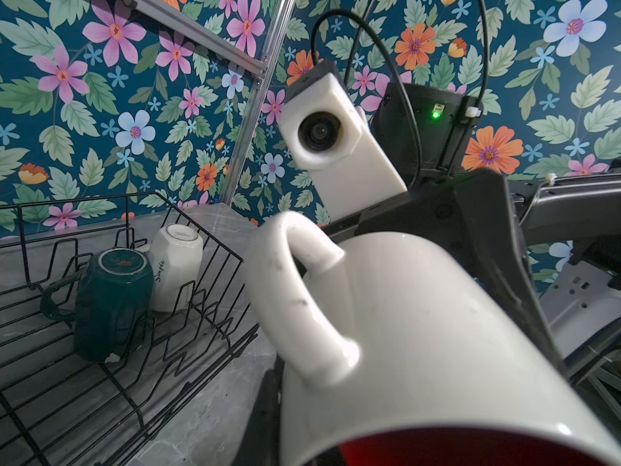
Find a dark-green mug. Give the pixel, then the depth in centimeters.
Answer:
(111, 298), 26.4 centimeters

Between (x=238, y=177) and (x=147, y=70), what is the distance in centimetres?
40.5

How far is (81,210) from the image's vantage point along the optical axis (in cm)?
49.9

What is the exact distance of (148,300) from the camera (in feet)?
0.985

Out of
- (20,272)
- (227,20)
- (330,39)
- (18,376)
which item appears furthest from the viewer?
(330,39)

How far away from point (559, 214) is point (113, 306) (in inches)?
17.56

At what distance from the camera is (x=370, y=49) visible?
0.673m

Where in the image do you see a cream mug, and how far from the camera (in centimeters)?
[176, 262], 35.8 centimeters

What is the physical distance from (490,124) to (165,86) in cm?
71.9

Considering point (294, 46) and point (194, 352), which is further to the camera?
point (294, 46)

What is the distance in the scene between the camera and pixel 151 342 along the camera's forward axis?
329mm

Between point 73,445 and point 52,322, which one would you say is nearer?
point 73,445

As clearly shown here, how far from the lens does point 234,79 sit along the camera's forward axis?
0.697 meters

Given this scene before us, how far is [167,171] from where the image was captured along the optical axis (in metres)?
0.646

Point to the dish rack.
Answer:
[18, 218]

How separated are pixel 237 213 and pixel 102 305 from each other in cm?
59.7

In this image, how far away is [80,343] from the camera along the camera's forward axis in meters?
0.281

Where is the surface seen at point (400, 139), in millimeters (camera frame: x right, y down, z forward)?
(67, -66, 204)

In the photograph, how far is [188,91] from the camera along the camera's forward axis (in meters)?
0.592

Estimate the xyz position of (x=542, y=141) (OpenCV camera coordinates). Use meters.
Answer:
(0.487, -0.180, 0.592)
